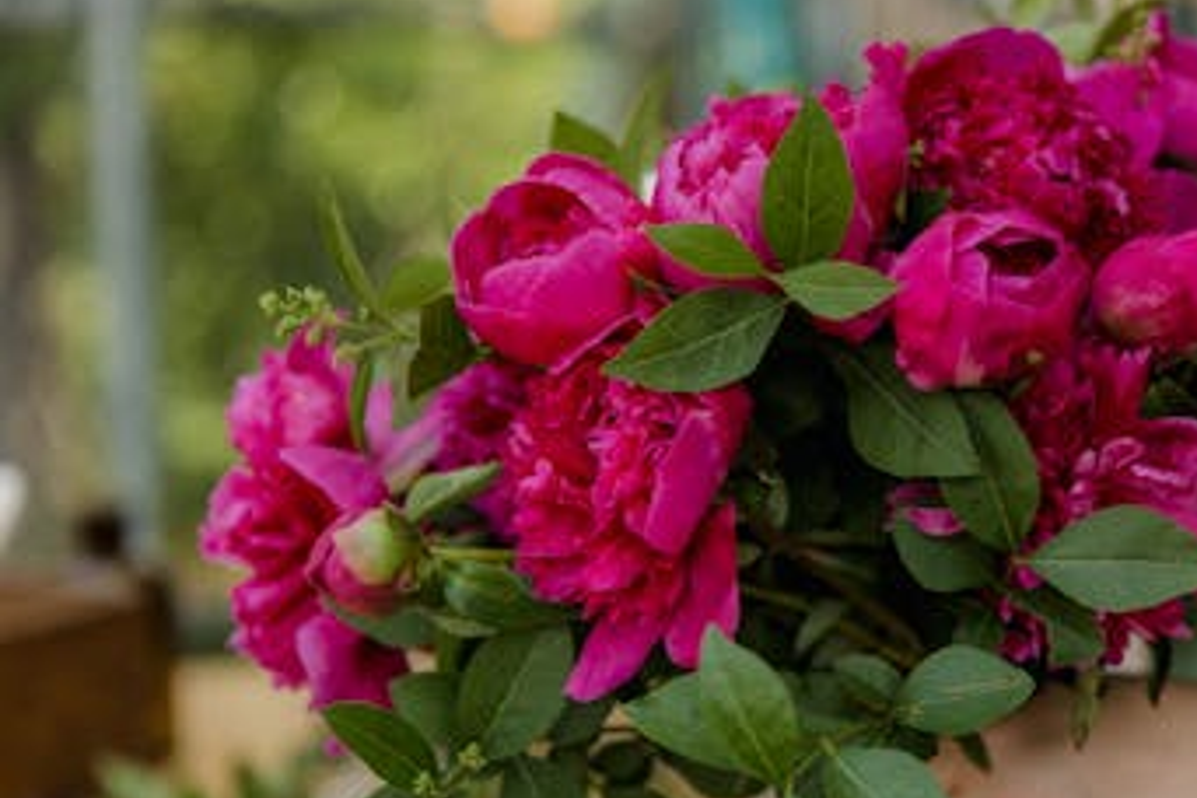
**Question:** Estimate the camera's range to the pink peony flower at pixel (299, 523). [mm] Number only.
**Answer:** 778

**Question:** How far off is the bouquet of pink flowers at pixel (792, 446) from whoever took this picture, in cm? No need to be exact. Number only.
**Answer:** 77

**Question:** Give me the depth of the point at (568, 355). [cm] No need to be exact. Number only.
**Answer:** 72

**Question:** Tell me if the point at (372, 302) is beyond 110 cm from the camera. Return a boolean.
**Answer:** False

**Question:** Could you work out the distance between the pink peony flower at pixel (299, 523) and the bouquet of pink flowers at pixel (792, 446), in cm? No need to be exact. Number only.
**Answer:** 14

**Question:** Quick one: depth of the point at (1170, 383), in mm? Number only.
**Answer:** 761

